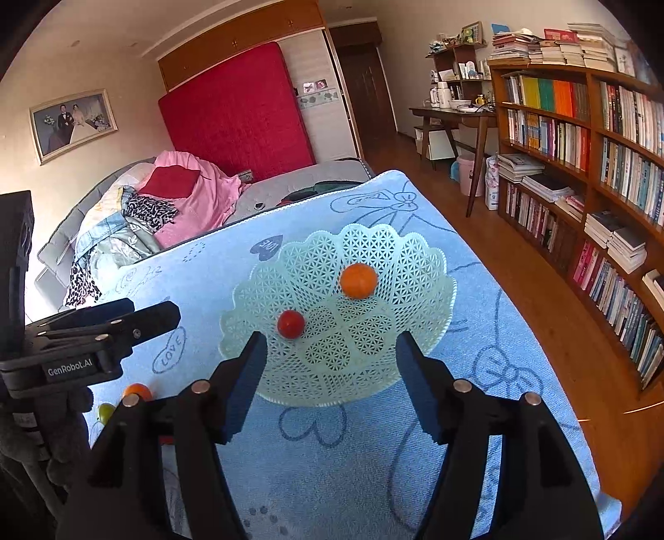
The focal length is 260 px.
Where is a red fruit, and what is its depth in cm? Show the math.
Pixel: (291, 324)
Opposite edges: (287, 339), (294, 310)
Size in pixels = sqrt((294 - 287)**2 + (339 - 310)**2) = 30 px
Real size ~ 3.0 cm
Distance from the camera = focal length * real size / size in pixels = 260 * 3.0 / 30 = 26.0 cm
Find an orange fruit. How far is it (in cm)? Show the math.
Pixel: (358, 281)
Opposite edges: (339, 281), (377, 281)
Size in pixels = 377 - 339 = 38 px
Real size ~ 4.1 cm
Distance from the camera = focal length * real size / size in pixels = 260 * 4.1 / 38 = 28.1 cm
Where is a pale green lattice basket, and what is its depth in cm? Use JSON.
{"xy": [399, 266], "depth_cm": 26.5}
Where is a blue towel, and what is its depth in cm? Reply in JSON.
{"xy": [477, 299], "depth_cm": 23.5}
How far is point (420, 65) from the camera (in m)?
2.368
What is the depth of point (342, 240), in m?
0.304
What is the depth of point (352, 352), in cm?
22.6
